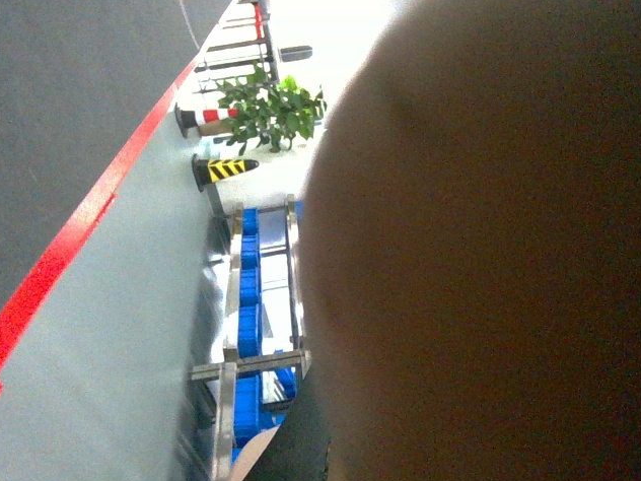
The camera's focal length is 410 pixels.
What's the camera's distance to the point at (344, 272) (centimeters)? 7.3
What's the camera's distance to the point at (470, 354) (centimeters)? 6.0
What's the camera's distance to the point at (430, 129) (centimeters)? 6.3
